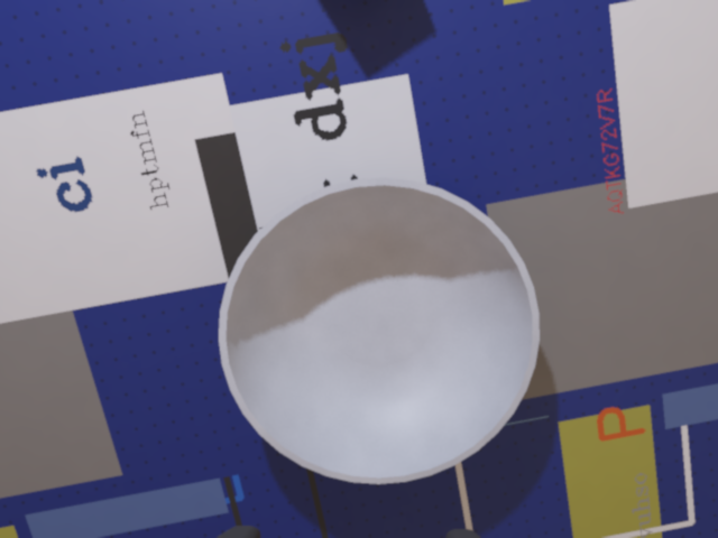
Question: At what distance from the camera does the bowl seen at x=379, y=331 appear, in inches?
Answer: 11.9 inches

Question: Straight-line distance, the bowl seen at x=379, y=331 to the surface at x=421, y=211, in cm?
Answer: 6.4 centimetres

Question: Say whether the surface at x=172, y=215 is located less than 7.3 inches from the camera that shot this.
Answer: no

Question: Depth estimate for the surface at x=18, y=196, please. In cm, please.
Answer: 29.4 centimetres

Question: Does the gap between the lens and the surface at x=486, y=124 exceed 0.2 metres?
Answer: yes

